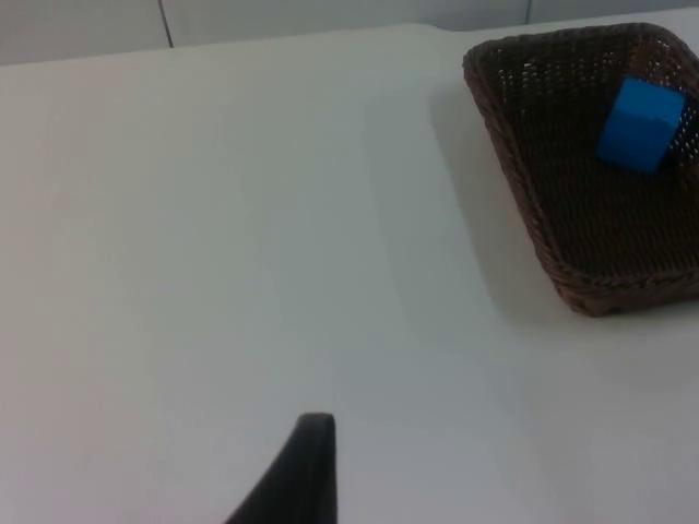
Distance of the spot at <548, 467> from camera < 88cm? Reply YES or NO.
YES
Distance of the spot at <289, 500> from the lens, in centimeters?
11.4cm
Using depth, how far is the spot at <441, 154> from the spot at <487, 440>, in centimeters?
27.8cm
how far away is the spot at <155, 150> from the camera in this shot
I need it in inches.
24.3in
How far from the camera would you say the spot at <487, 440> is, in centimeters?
42.5cm
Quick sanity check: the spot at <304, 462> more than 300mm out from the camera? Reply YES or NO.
NO
